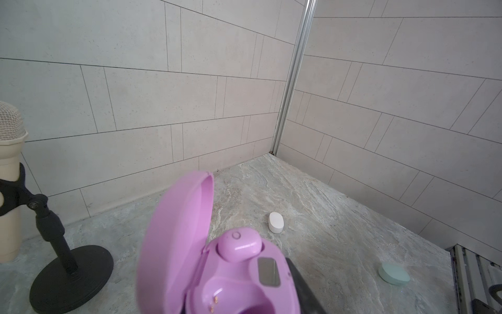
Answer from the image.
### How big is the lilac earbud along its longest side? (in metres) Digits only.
0.021

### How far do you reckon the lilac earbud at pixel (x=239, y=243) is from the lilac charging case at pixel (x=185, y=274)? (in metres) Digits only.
0.025

